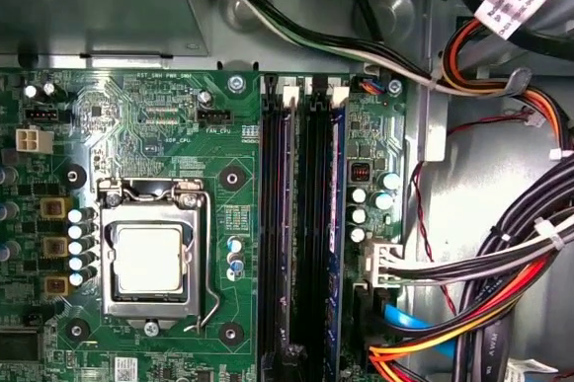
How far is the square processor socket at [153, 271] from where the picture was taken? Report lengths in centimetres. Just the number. 18.4
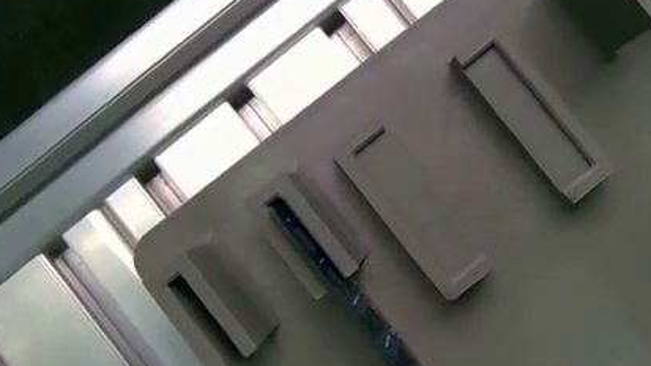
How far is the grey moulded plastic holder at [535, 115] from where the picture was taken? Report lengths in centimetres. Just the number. 19.1
